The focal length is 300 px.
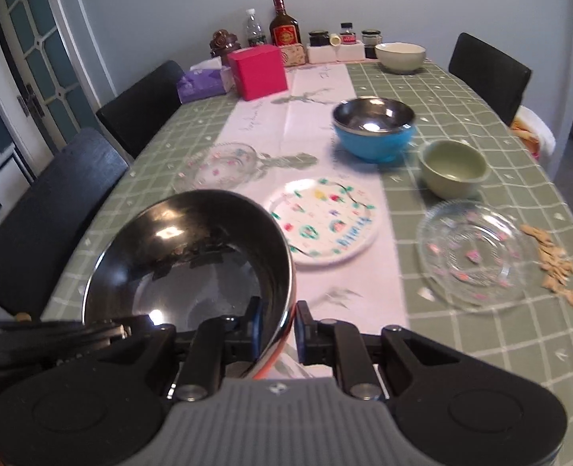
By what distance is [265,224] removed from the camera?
0.499ft

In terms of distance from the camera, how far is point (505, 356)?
0.675 ft

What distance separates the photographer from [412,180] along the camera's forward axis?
39.2cm

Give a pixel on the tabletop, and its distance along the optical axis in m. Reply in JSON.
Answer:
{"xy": [482, 349], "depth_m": 0.217}

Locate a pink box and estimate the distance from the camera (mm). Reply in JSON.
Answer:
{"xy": [260, 71], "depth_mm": 651}

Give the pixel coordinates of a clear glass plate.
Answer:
(474,256)

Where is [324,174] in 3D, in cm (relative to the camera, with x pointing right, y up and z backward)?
(5.6, 8.5, -42.9)

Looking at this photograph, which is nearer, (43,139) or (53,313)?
(53,313)

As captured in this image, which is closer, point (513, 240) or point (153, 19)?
point (513, 240)

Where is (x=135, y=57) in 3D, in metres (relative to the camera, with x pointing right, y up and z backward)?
(-0.600, 0.705, -0.933)

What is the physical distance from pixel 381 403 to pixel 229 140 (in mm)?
569

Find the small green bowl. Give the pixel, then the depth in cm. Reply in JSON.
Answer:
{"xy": [453, 166], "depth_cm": 36.4}

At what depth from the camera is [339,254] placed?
1.030 ft

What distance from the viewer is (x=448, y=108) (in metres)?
0.529

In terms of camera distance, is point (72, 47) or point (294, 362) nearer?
point (294, 362)

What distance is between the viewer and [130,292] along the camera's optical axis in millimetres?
164

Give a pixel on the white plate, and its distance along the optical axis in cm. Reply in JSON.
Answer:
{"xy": [323, 220], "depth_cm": 35.9}

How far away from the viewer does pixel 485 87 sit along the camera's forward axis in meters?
0.555

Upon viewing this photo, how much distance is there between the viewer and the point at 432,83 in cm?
63.7

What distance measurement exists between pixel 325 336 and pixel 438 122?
1.789ft

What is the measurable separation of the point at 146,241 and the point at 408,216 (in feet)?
0.976

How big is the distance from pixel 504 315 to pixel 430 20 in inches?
39.86

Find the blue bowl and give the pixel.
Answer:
(375,129)
